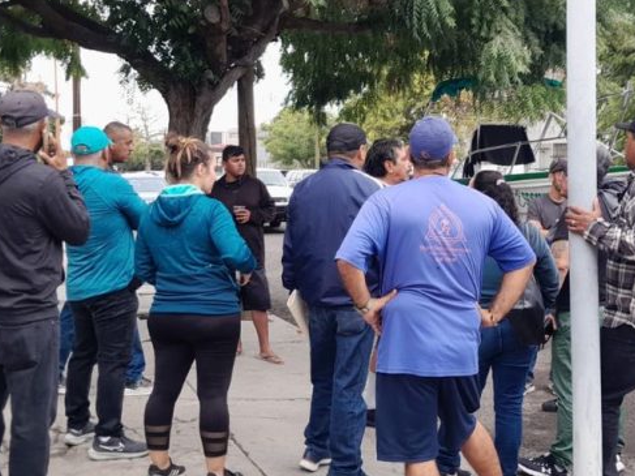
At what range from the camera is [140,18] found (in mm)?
9568

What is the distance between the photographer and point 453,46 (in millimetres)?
9239

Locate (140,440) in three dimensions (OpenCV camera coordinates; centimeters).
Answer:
(-104, 118, 616)

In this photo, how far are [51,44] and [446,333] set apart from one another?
8.50 m

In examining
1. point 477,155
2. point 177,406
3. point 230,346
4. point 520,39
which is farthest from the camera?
point 477,155

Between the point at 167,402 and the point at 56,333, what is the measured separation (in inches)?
32.5

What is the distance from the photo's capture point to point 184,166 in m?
4.99

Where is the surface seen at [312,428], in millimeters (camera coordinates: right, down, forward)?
(-26, 1006, 5521)

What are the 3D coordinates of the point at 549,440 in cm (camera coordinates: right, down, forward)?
(146, 127, 651)

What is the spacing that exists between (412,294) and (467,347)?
0.31 meters

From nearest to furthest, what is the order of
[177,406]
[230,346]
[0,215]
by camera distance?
[0,215] → [230,346] → [177,406]

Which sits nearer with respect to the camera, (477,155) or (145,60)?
(145,60)

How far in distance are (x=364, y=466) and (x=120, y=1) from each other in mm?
5730

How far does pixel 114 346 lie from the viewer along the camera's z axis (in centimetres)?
568

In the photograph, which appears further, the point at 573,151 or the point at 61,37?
the point at 61,37

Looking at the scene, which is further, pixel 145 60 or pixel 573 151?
pixel 145 60

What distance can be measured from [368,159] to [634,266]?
5.21 ft

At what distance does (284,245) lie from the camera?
563 centimetres

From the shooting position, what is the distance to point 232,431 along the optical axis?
632cm

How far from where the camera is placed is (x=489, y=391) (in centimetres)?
785

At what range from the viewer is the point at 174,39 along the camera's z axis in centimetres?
954

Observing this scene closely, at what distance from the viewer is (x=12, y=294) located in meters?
4.22

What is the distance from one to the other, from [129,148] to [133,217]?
82 cm
